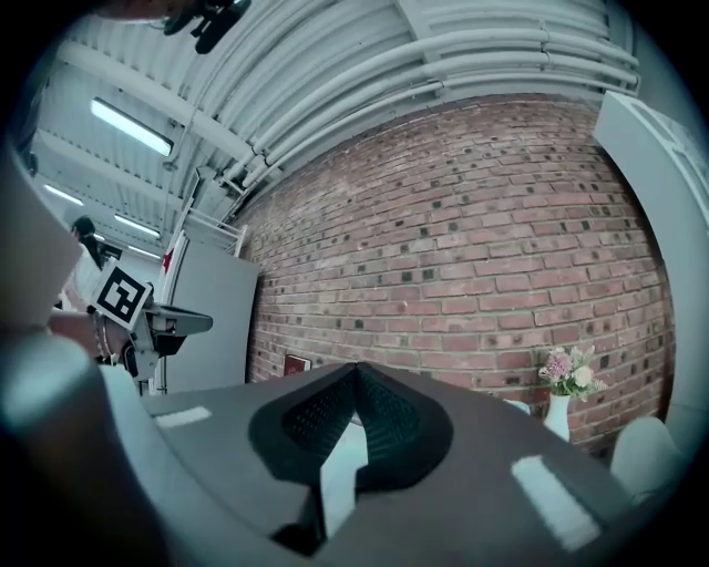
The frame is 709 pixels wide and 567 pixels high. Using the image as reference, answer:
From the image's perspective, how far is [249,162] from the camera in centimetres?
121.7

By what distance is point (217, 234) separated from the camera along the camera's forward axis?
1.33 meters

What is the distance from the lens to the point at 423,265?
57.9cm

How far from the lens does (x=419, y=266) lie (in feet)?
1.93

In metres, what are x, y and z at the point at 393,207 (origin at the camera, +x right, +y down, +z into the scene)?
(0.164, -0.330, 0.708)

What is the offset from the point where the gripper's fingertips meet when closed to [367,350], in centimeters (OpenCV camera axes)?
(4.5, 21.2, 49.9)

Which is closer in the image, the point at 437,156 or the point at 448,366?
the point at 448,366

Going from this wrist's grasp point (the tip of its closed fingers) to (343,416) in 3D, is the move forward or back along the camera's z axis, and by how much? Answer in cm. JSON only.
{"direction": "back", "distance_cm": 1.8}

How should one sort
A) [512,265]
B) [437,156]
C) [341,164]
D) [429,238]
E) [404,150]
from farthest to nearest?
[341,164] → [404,150] → [437,156] → [429,238] → [512,265]

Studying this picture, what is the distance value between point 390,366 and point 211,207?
2938mm

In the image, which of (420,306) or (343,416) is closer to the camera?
(343,416)

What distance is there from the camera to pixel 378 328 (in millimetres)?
607

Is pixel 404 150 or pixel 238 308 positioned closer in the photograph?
pixel 404 150

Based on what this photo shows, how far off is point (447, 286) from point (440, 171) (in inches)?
20.87

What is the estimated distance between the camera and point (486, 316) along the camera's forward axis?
0.43 meters

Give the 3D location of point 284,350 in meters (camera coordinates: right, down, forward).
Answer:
(-0.401, 0.384, 0.835)

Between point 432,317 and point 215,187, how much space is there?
256.9 centimetres

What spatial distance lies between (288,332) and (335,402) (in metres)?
0.88

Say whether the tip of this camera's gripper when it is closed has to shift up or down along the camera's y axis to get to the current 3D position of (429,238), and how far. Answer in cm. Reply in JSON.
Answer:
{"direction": "up", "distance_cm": 21.2}

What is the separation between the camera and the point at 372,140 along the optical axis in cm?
93.5

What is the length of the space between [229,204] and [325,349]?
2.36 meters

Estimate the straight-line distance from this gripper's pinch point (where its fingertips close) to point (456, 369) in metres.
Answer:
0.51

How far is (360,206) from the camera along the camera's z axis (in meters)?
0.81

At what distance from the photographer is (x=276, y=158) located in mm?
1206

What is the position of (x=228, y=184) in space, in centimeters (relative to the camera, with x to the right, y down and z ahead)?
(-151.4, -113.6, 151.8)

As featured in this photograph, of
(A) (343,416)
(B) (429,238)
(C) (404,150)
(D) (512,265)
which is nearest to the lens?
(A) (343,416)

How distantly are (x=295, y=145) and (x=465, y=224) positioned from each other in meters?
1.40
